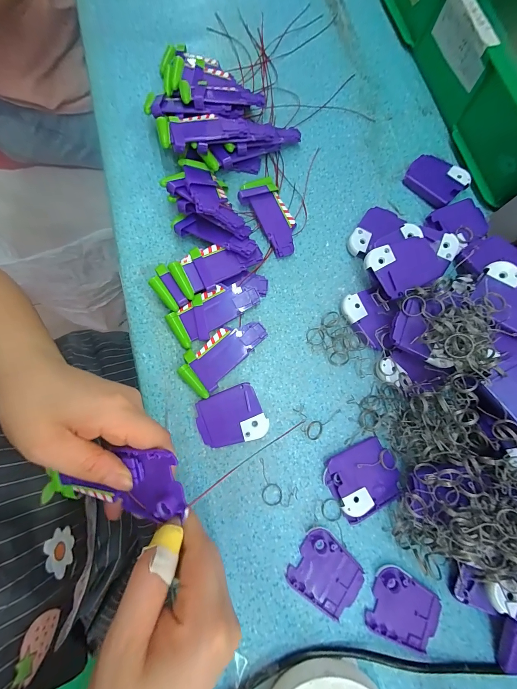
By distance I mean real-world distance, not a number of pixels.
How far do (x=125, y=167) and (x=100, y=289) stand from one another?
1.621 feet

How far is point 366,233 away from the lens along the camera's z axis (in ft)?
1.01

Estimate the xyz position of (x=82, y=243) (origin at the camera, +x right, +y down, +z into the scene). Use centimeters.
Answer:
(-37.8, -21.6, 63.0)

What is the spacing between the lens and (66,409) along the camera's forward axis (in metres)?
0.18

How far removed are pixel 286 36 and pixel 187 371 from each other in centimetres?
42.9

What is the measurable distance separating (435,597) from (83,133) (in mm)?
860

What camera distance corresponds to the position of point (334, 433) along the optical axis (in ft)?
0.92

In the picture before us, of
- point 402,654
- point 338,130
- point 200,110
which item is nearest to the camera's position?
point 402,654

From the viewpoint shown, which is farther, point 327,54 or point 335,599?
point 327,54

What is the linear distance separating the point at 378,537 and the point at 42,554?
0.27 meters

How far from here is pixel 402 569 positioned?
0.842 feet

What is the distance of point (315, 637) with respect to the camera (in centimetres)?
24.4

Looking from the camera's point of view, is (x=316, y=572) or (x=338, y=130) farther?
(x=338, y=130)

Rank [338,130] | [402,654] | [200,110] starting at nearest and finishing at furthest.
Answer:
[402,654]
[200,110]
[338,130]

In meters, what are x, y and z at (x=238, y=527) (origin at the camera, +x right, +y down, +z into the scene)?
(-0.018, 0.164, 0.262)

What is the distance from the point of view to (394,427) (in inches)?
10.95

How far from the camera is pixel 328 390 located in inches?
11.37

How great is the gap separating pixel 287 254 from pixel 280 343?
9.5cm

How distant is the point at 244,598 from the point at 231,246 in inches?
12.44

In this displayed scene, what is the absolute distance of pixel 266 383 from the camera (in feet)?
0.94

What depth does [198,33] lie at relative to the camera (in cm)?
36.0

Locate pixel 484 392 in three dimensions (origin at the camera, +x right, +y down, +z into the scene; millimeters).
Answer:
(189, 40, 245)

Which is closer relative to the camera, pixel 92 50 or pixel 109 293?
pixel 92 50
